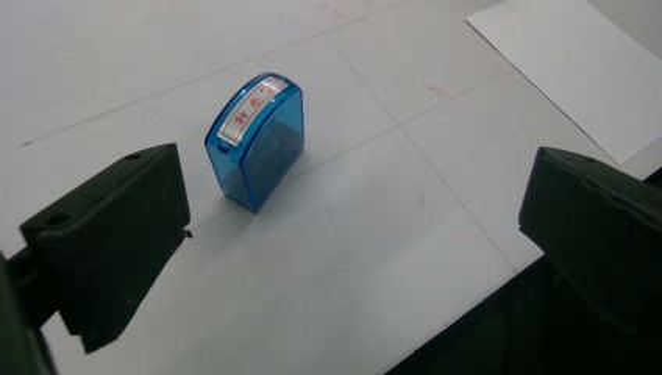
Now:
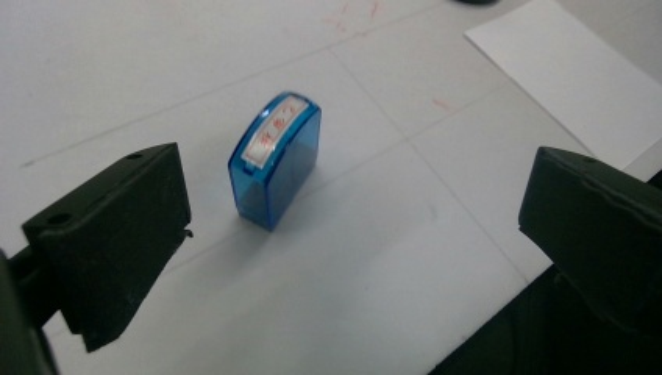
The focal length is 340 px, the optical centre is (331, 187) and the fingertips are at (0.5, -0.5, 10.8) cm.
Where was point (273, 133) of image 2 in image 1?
[249, 112]
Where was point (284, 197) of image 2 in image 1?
[270, 180]
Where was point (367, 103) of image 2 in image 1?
[360, 89]
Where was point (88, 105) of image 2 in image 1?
[85, 88]
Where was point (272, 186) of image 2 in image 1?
[250, 166]
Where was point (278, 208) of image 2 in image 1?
[263, 190]
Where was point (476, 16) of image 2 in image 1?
[479, 1]
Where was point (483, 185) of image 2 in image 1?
[476, 173]
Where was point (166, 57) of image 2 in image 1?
[162, 42]
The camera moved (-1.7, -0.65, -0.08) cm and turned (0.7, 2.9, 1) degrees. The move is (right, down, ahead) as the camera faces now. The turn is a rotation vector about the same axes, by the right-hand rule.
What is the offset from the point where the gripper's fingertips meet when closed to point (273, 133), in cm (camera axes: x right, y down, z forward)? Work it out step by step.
Match in image 1: (249, 112)
Lens distortion: small
Corrected for the turn = (249, 112) rotated by (-0.7, -2.9, -1) degrees = (230, 117)
Disparity in x = 230 - 273 = -43 px
Pixels from centre = 230 - 331 = -101 px
Depth = (focal length · move right - pixels from centre · move ahead) / disparity = (340 · (-1.7) - (-101) · (-0.08)) / (-43) = (-578 - 8.08) / (-43) = -586.08 / (-43) = 13.6 cm
Right of the camera = (x - centre x) · depth / focal length = (273 - 331) · 13.6 / 340 = -2.3 cm
Down from the camera = (y - centre y) · depth / focal length = (133 - 187) · 13.6 / 340 = -2.2 cm
Offset = (right, down, depth) - fingertips = (-2.3, -2.2, 13.6) - (0.5, -0.5, 10.8) = (-2.8, -1.7, 2.8) cm
Between the fingers? no
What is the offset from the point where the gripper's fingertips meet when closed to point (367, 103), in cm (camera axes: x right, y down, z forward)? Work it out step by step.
Match in image 1: (360, 89)
Lens distortion: small
Corrected for the turn = (360, 89) rotated by (-0.7, -2.9, -1) degrees = (341, 93)
Disparity in x = 341 - 367 = -26 px
Pixels from centre = 341 - 331 = 10 px
Depth = (focal length · move right - pixels from centre · move ahead) / disparity = (340 · (-1.7) - 10 · (-0.08)) / (-26) = (-578 - (-0.8)) / (-26) = -577.2 / (-26) = 22.2 cm
Right of the camera = (x - centre x) · depth / focal length = (367 - 331) · 22.2 / 340 = 2.4 cm
Down from the camera = (y - centre y) · depth / focal length = (103 - 187) · 22.2 / 340 = -5.5 cm
Offset = (right, down, depth) - fingertips = (2.4, -5.5, 22.2) - (0.5, -0.5, 10.8) = (1.9, -5.0, 11.4) cm
Between the fingers? no
